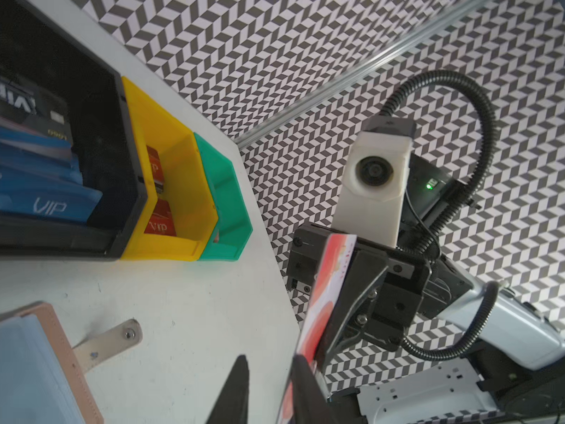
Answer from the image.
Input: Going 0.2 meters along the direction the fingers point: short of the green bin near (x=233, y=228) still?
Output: yes
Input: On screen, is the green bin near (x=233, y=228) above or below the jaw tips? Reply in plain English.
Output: In the shot, the green bin near (x=233, y=228) is above the jaw tips.
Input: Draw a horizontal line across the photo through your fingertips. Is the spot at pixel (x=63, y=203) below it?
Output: No.
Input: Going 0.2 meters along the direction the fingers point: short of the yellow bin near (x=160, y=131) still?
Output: yes
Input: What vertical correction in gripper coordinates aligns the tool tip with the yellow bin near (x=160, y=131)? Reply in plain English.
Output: The up/down offset of the yellow bin near (x=160, y=131) from the tool axis, in the gripper's own frame, is 4.9 centimeters up.
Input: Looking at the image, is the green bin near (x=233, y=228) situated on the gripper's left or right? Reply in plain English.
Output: Horizontally, the green bin near (x=233, y=228) is offset from the gripper to the left.
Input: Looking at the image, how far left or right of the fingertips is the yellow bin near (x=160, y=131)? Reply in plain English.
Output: Measured sideways from the fingers, the position of the yellow bin near (x=160, y=131) is 13.9 centimeters left.
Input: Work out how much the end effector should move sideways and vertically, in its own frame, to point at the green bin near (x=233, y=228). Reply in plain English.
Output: The in-plane displacement from the gripper axis to the green bin near (x=233, y=228) amounts to 4.8 centimeters left and 12.7 centimeters down.
